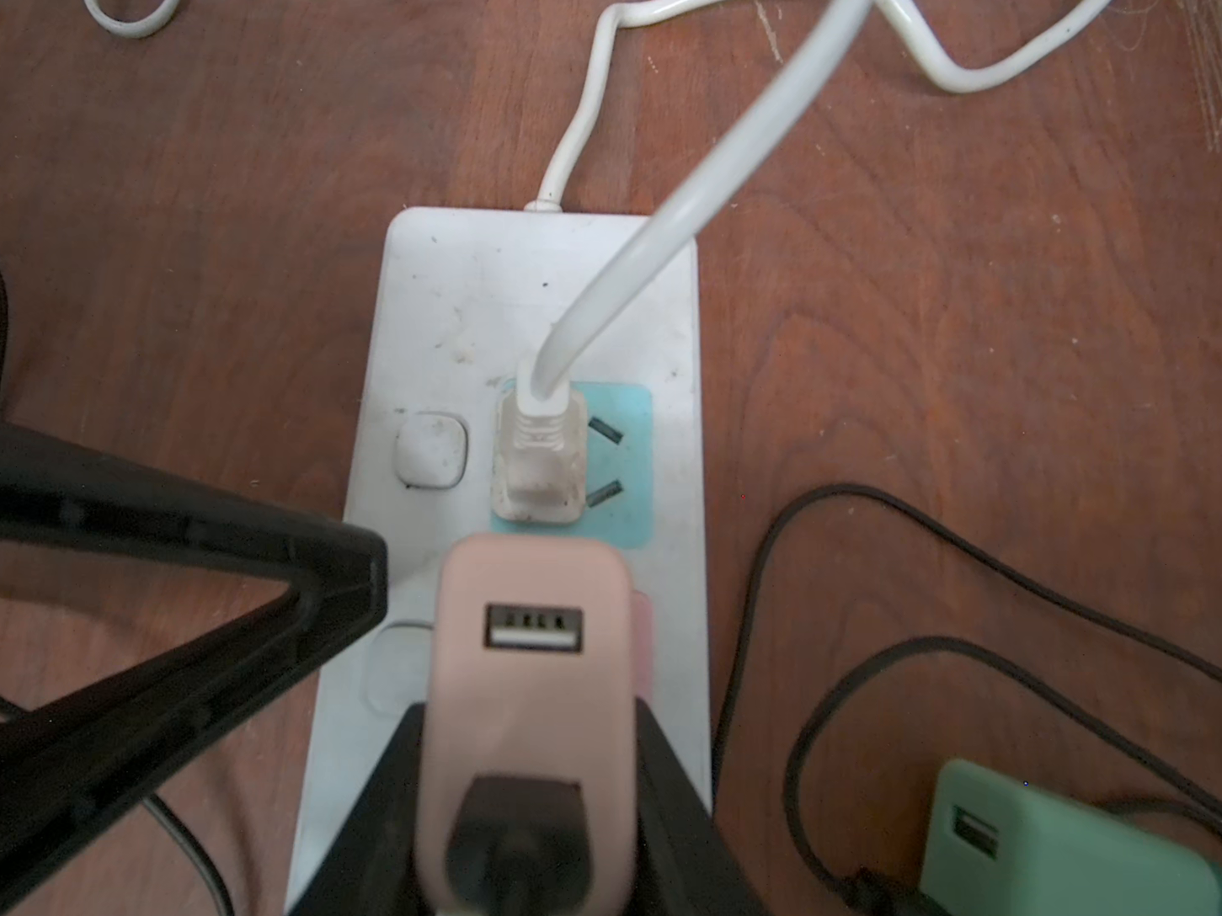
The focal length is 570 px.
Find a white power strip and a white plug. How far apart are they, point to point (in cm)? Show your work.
White power strip: pixel (486, 273), depth ≈ 13.9 cm
White plug: pixel (536, 480), depth ≈ 11.4 cm
Gap across the image ≈ 4.6 cm
Depth gap = 13.9 - 11.4 = 2.5 cm
Total distance = √(gap across the image² + depth gap²) = √(4.6² + 2.5²) = 5.2 cm
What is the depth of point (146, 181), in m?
0.184
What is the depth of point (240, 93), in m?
0.194
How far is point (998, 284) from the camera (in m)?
0.162
